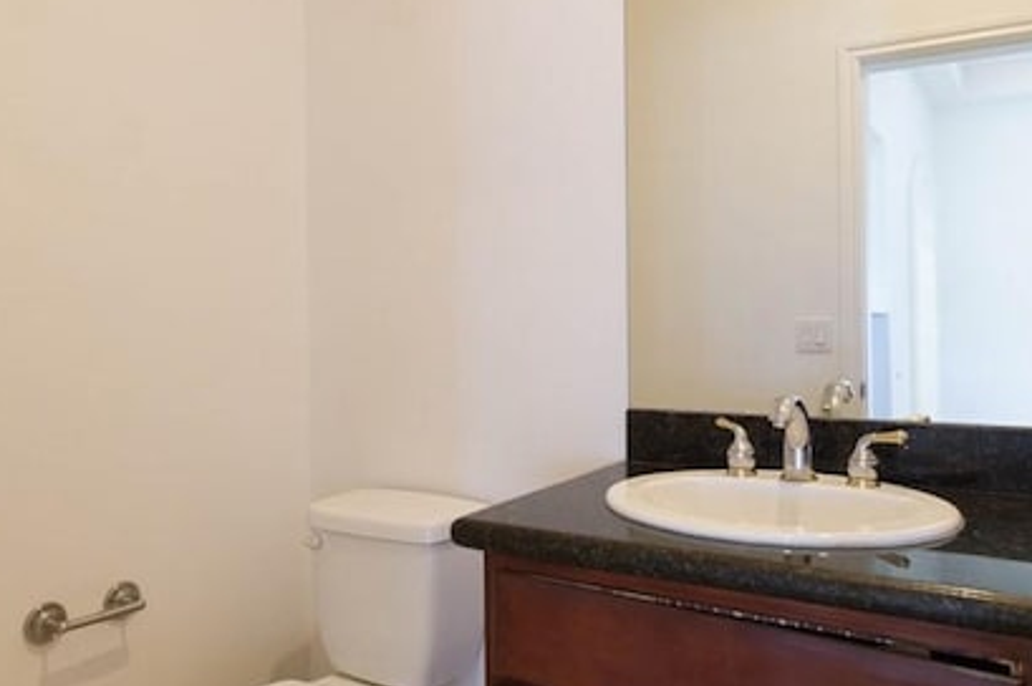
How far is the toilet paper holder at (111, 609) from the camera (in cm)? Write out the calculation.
Edges: (22, 633), (143, 592)
Physical size ≈ 23.8 cm
Apparent size = sqrt((143 - 22)^2 + (633 - 592)^2) = 128 px
Focal length ≈ 830 px
Depth = focal length * physical size / apparent size = 830 * 23.8 / 128 = 154.3 cm
